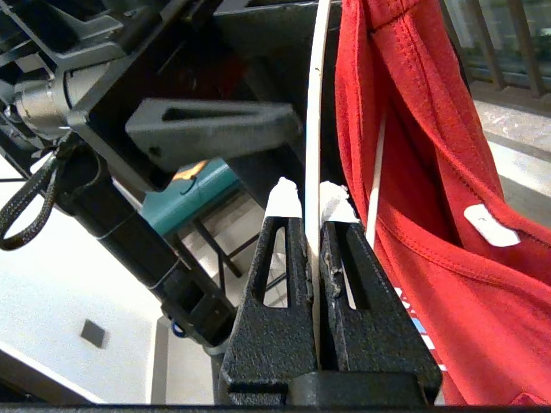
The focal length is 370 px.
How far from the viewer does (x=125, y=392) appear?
52.17 inches

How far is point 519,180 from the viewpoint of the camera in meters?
1.074

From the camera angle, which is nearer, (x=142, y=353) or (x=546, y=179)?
(x=546, y=179)

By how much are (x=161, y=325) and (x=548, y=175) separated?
1.552m

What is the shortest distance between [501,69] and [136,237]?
1059 millimetres

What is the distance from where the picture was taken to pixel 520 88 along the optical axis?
997 mm

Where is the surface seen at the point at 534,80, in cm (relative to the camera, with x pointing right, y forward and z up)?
(65.5, 93.0, 32.1)

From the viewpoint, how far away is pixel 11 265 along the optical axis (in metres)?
1.251

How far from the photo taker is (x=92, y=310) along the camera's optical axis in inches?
56.19

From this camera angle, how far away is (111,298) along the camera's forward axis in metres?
1.546

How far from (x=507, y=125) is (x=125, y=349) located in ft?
4.989

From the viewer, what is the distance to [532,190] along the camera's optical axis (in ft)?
3.463

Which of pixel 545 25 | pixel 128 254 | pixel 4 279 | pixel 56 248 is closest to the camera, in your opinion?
pixel 128 254

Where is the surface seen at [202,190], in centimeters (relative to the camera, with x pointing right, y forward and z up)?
(-22.1, 111.9, 5.1)

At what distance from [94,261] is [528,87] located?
166.8 centimetres

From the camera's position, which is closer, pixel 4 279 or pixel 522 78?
pixel 522 78

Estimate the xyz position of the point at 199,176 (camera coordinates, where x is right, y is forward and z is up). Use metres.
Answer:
(-0.238, 1.160, 0.094)

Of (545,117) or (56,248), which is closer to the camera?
(545,117)

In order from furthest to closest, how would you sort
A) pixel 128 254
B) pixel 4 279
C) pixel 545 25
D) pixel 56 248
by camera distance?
1. pixel 56 248
2. pixel 4 279
3. pixel 545 25
4. pixel 128 254

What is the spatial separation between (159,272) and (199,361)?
3.501ft

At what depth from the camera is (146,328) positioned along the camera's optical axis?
1.609 meters

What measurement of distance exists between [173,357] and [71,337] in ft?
1.391

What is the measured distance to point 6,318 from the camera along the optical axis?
1131mm
